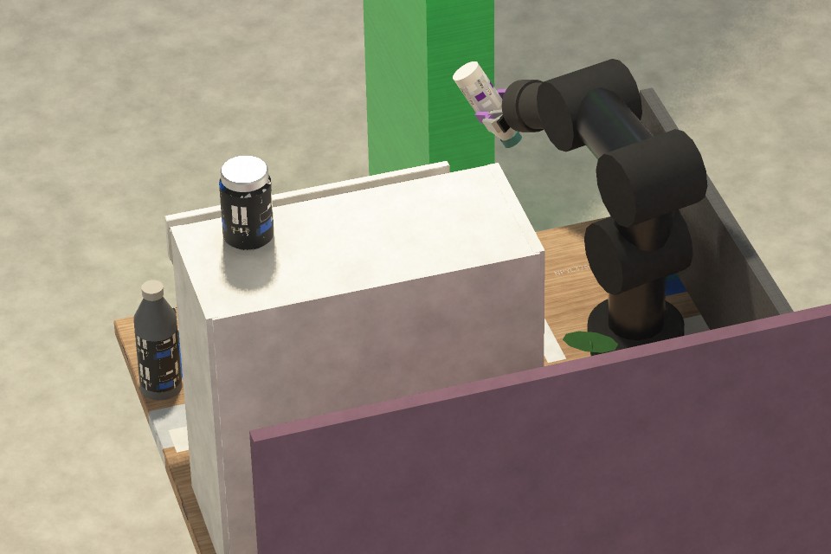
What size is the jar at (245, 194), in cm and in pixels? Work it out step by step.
True size ≈ 11.9 cm
Endpoints: (243, 156), (249, 249)
Size in the image = √((249 - 243)² + (249 - 156)²) = 93 px
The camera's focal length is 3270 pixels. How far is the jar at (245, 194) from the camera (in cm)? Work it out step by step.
Distance from the camera = focal length × true size / size in the image = 3270 × 11.9 / 93 = 418.4 cm
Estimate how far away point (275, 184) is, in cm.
626.7
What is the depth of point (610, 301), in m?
4.623
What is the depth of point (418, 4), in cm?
550.4
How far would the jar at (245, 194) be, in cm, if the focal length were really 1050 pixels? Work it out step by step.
Distance from the camera = focal length × true size / size in the image = 1050 × 11.9 / 93 = 134.4 cm
